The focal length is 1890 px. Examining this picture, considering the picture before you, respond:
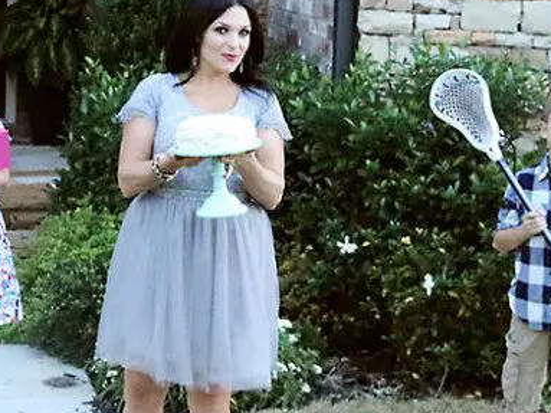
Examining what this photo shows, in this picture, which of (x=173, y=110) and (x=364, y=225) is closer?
(x=173, y=110)

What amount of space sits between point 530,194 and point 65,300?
2.72 metres

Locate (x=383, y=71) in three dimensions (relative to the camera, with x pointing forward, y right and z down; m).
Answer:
(8.29, 0.47, -0.59)

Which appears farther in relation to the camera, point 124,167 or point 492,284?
point 492,284

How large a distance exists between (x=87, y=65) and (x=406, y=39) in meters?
2.26

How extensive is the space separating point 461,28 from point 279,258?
4.46 feet

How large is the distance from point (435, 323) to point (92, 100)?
243 centimetres

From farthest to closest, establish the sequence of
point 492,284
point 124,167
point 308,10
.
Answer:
point 308,10, point 492,284, point 124,167

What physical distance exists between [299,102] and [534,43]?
1.19m

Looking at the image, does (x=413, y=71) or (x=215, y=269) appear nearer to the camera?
(x=215, y=269)

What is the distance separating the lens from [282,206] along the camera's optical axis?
840 centimetres

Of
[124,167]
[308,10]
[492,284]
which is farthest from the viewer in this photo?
[308,10]

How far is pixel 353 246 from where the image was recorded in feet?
25.8

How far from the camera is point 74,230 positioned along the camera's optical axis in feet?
28.5

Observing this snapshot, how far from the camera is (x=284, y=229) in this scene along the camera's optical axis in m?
8.39

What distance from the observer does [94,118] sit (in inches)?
361

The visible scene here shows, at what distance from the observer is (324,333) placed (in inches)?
322

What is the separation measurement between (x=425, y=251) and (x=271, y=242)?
8.24 feet

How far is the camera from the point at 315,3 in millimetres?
9245

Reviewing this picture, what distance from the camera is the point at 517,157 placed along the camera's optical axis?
7.97 m

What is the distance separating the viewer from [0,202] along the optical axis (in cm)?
990

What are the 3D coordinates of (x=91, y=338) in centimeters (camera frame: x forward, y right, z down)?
(790, -77, 55)

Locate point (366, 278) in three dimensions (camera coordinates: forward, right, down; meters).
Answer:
(7.91, 0.38, 0.30)
